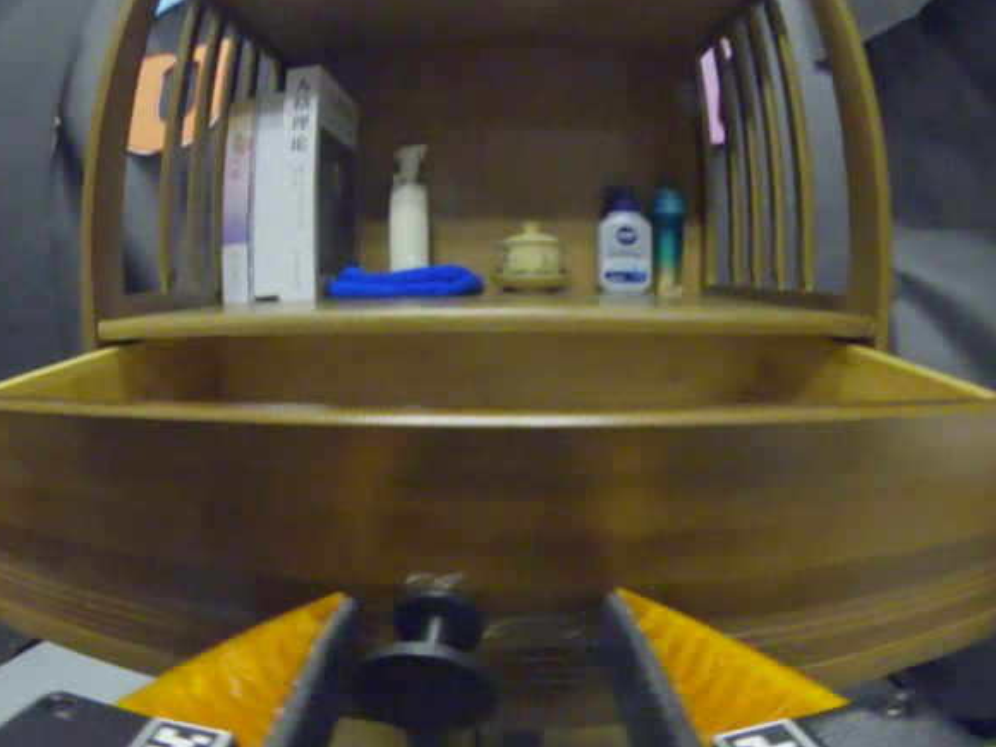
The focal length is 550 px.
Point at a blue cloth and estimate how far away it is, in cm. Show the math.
Pixel: (433, 280)
Opposite edges: (332, 283), (481, 280)
Span in the image = √((481 − 332)² + (283 − 280)²) = 149 px
Physical span ≈ 14.5 cm
Distance from the camera = focal length × physical span ÷ span in the image = 550 × 14.5 ÷ 149 = 53.5 cm
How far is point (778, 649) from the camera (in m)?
0.16
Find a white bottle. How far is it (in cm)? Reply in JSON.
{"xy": [411, 200], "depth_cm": 59.6}
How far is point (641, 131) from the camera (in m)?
0.61
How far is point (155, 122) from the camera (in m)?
0.88
